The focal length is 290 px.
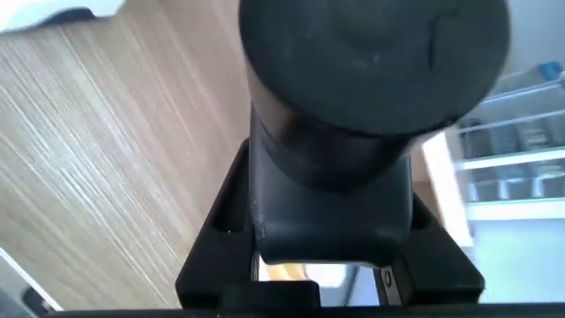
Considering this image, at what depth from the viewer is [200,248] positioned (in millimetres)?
82

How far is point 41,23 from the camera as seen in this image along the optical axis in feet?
0.807

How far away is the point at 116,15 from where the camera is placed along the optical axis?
0.301 metres

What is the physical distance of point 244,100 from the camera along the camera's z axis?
0.428m

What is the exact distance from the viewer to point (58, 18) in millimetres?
255

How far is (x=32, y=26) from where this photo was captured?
0.244m

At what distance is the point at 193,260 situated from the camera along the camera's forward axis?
3.13 inches

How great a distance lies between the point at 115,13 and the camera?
30.0 cm

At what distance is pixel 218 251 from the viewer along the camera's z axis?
0.082 meters
